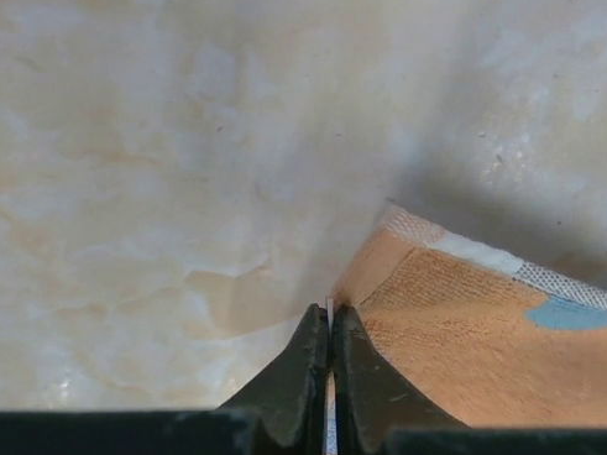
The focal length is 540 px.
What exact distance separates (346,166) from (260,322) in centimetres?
6.7

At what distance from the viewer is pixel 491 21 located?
157 millimetres

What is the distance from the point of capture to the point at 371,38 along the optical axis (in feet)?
0.524

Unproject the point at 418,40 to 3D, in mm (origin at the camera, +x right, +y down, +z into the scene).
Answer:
(34, -56, 160)

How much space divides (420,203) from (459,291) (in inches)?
1.26

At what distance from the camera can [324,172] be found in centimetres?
17.6

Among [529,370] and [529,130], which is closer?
[529,130]

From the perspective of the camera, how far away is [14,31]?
0.162 metres

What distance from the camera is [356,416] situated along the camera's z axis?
0.075m

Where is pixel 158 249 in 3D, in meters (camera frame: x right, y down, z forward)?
(-0.050, 0.008, 0.189)

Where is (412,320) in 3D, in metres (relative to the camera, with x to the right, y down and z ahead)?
(0.038, 0.032, 0.182)

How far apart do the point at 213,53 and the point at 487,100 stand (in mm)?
85

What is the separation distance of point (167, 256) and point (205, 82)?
6.2 cm

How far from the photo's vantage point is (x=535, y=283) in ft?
0.560

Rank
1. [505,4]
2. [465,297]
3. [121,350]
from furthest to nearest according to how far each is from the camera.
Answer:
[121,350] → [465,297] → [505,4]

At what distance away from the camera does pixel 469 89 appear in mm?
164

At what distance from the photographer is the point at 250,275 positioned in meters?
0.192

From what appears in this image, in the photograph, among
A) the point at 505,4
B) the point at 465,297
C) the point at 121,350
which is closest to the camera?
the point at 505,4

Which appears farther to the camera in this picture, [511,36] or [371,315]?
[371,315]

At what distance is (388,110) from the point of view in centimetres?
16.8

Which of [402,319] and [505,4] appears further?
[402,319]

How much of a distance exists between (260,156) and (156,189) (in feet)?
0.120

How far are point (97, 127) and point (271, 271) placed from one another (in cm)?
7.3
